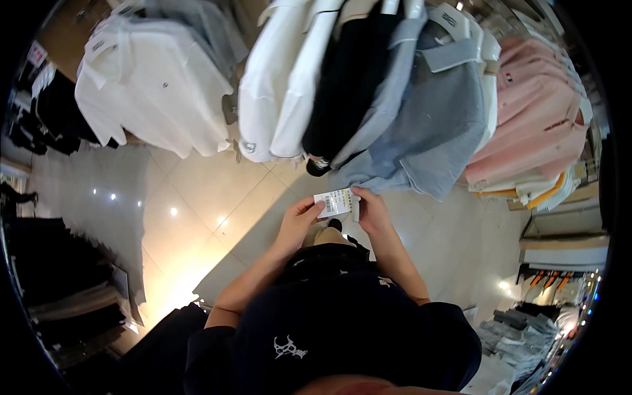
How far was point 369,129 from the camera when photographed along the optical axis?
33.4 centimetres

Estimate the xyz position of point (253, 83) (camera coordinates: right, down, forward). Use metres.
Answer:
(-0.078, -0.151, 0.266)

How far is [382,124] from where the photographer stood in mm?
319

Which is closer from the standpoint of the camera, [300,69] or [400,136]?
[300,69]

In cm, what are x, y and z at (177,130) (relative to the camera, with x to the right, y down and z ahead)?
(-49.1, -21.1, 64.2)

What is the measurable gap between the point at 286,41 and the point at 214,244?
1345 mm

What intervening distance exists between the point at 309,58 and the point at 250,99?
11.1 cm

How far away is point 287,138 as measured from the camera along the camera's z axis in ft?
1.317

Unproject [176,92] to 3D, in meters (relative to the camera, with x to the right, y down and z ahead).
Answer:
(-0.376, -0.272, 0.454)

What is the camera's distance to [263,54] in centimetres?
23.5

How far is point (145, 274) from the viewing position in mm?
1137

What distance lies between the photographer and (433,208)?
4.493ft

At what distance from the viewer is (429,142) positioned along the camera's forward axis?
39.3cm

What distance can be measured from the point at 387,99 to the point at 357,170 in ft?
0.616

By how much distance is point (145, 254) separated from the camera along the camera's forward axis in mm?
1182

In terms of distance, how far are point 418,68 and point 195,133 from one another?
0.758 m

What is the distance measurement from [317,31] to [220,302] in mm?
510

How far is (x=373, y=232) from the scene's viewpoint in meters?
0.372

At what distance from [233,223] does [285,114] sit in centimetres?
111.3
